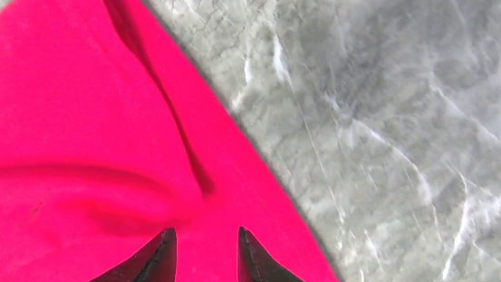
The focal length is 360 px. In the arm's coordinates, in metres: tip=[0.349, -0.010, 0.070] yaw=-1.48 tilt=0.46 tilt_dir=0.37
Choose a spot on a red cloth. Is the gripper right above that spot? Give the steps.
Red cloth: pixel (77, 139)
Where the gripper would land: (224, 183)
Offset right in the image ≈ -0.083 m
Offset up in the image ≈ 0.024 m
Image right, in the arm's axes = (cos(yaw), sin(yaw)) = (cos(-1.48), sin(-1.48)) = (0.091, -0.996)
Image up, in the arm's axes = (-sin(yaw), cos(yaw)) = (0.996, 0.091)
Move = offset right × image right + offset up × image up = -0.083 × (0.091, -0.996) + 0.024 × (0.996, 0.091) = (0.016, 0.085) m
Target = tip + move = (0.349, -0.010) + (0.016, 0.085) = (0.365, 0.075) m
Length of the move = √(0.016² + 0.085²) = 0.086 m
Lined up (within 0.02 m)? 0.086 ≥ 0.02, so no
